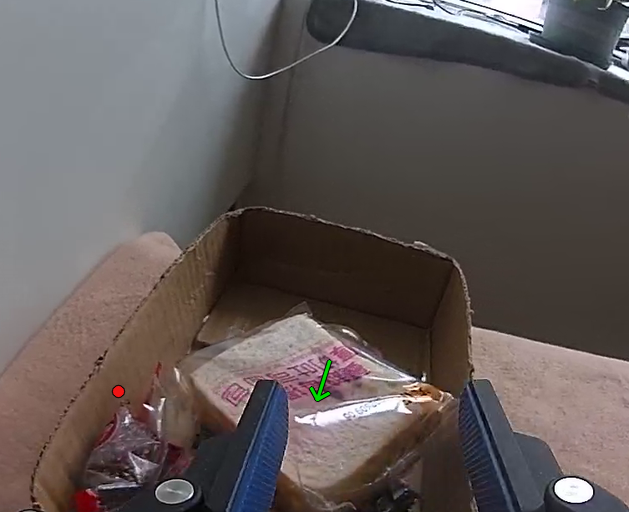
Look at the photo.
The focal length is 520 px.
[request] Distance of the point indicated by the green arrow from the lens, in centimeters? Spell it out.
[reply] Twenty-two centimetres
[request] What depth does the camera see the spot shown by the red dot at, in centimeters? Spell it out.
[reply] Twenty-four centimetres
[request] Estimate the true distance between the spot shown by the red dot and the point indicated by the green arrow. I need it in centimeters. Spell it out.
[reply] Ten centimetres
